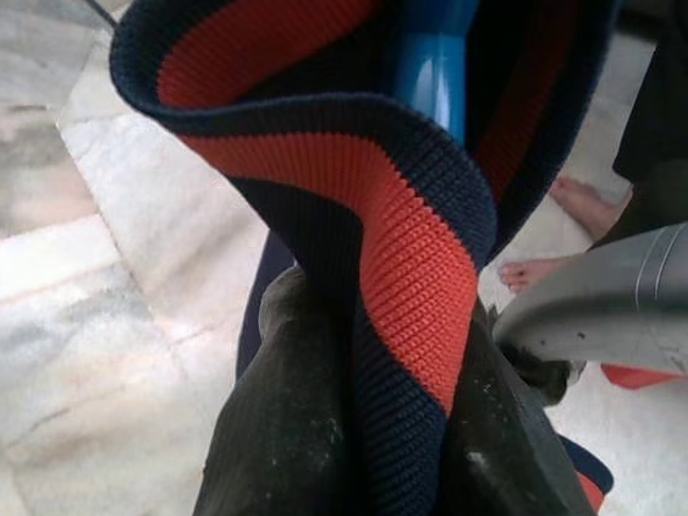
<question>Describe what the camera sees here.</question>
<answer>A ribbed knitted fabric strip in dark navy with a red stripe is close to the camera, bunched up between the dark tips of the gripper. Behind it is a pale marble floor, with a smooth grey object on the right. Someone's bare feet are visible in the background on the right.</answer>
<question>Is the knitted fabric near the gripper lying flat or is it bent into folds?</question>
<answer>It is bent into folds, with its edge curving around.</answer>
<question>What's the straight distance from the surface at (600, 291) over to the surface at (447, 78)? I need it in cm. A rough figure will do. Return JSON.</question>
<answer>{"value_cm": 32}</answer>
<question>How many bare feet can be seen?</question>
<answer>Two bare feet.</answer>
<question>How far into the scene is the surface at (125, 479), counting from the camera? I need it in cm. A rough figure will do. Return JSON.</question>
<answer>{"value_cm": 69}</answer>
<question>What's the camera depth reading for the red-striped collar at (400, 206)? I need it in cm. A rough figure will do. Return JSON.</question>
<answer>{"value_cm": 5}</answer>
<question>Estimate depth: the surface at (218, 228). I need it in cm. A rough figure will do. Return JSON.</question>
<answer>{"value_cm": 87}</answer>
